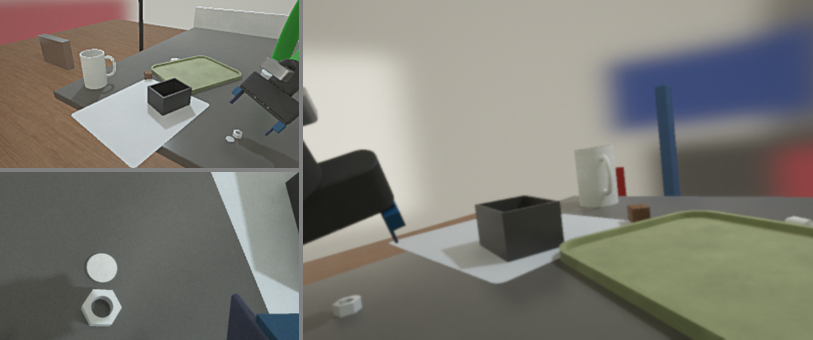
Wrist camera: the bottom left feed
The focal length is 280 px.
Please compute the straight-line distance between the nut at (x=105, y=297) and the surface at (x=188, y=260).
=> 6.5 cm
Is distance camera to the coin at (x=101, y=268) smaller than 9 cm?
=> No
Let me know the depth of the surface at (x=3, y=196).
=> 17.0 cm
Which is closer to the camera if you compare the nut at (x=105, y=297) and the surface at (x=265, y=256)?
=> The nut at (x=105, y=297)
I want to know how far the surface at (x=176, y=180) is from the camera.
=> 21.4 cm
